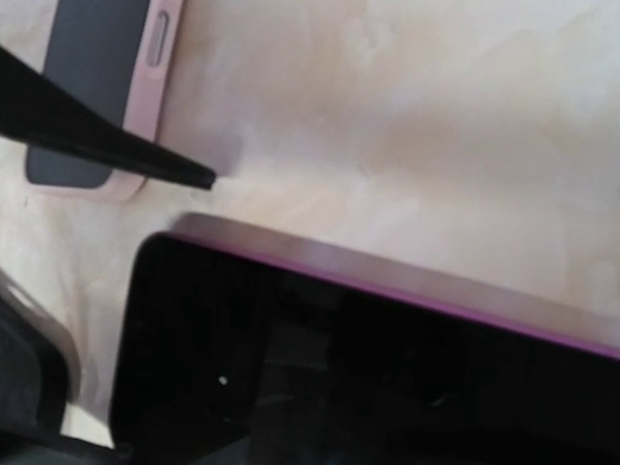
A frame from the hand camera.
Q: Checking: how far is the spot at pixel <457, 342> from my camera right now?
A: Close to 11.9 centimetres.
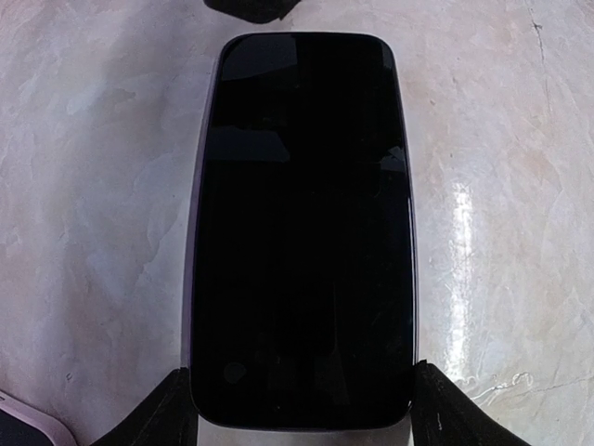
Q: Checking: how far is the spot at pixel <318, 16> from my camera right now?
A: Close to 13.1 centimetres.
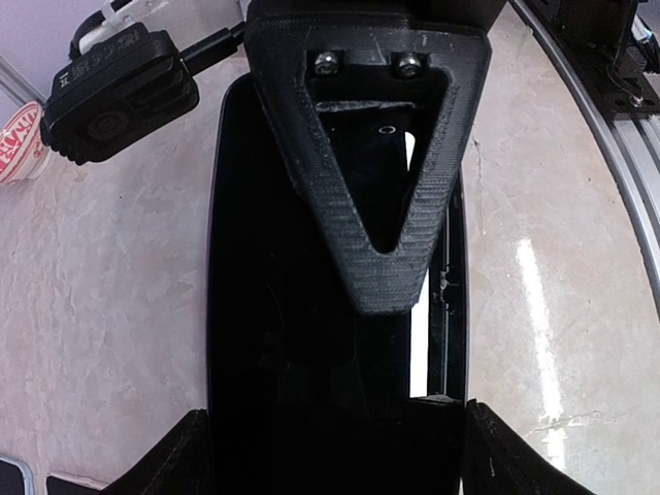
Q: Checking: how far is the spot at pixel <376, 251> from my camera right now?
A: Close to 8.5 centimetres.
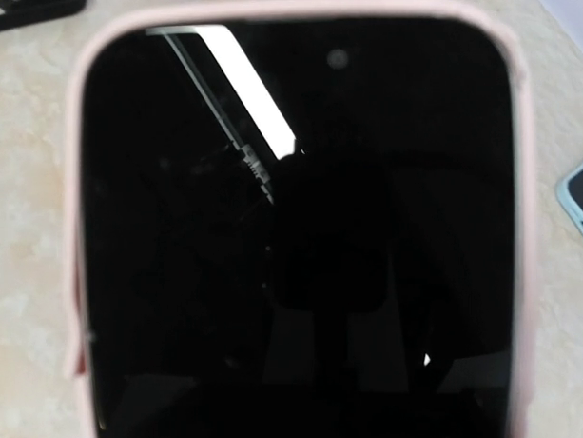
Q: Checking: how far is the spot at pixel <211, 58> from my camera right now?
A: Close to 7.2 centimetres.
